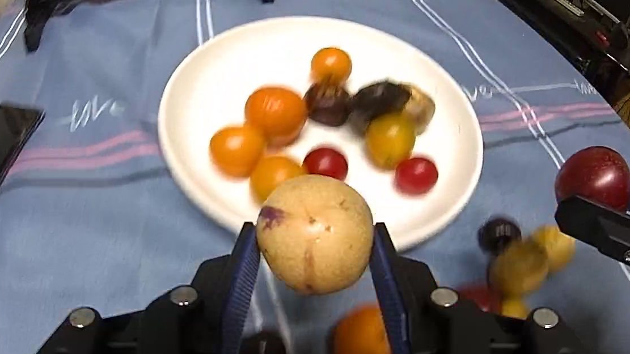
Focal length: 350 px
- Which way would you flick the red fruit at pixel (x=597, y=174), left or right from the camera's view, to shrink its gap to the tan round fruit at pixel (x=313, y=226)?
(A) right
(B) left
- B
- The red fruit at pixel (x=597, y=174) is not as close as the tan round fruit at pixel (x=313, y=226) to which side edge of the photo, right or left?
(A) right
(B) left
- B
